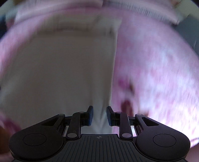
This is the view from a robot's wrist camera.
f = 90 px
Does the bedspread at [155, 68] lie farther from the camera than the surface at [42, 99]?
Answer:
yes
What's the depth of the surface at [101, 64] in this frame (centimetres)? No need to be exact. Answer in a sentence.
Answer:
In this image, the depth of the surface at [101, 64] is roughly 25 centimetres.
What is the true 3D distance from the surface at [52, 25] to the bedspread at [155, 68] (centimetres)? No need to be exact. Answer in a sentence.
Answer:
Taking depth into account, the surface at [52, 25] and the bedspread at [155, 68] are 51 centimetres apart.
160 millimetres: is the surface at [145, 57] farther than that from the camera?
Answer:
yes
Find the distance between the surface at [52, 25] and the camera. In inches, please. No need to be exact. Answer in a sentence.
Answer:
Along the camera's viewing axis, the surface at [52, 25] is 14 inches out.
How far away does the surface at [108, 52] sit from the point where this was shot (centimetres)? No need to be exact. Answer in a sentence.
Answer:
From the lens, the surface at [108, 52] is about 27 centimetres away.
